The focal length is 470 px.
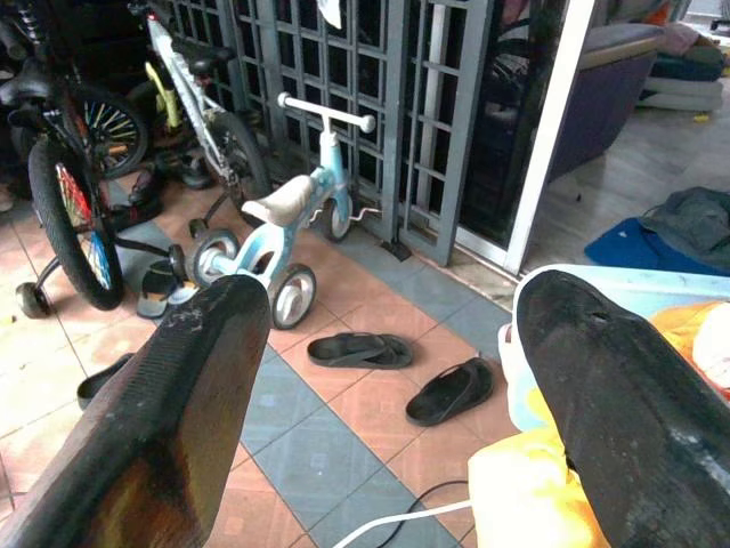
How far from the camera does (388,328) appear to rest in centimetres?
113.8

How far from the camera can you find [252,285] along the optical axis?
9.2 cm

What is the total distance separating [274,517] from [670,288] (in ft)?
2.493

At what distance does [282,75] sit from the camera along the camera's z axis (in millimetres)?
1449

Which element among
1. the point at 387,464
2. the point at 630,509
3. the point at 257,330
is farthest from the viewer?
the point at 387,464

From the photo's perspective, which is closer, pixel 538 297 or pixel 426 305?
pixel 538 297

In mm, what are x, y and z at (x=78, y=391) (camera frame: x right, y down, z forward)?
(-617, 256, 975)

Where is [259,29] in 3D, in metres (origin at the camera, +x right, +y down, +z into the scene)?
(-0.337, -0.754, 1.431)

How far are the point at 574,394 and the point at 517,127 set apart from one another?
1150 millimetres

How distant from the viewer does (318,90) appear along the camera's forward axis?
4.509ft

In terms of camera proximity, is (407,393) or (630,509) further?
(407,393)

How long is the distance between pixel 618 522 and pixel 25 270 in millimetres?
1578

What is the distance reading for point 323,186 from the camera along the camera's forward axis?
1.226 m

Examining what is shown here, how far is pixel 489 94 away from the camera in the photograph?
1109mm

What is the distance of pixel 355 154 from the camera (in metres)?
1.332

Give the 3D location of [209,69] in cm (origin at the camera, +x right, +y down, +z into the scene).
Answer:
(-44.1, -56.3, 128.0)

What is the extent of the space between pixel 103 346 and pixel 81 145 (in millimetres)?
515

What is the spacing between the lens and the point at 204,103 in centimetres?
139.2

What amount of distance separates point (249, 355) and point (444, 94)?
1131 millimetres

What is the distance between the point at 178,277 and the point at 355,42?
76.0 centimetres

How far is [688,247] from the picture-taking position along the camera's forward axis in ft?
4.224

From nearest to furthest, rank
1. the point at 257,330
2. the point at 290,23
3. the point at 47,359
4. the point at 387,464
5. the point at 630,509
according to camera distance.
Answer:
the point at 630,509, the point at 257,330, the point at 387,464, the point at 47,359, the point at 290,23
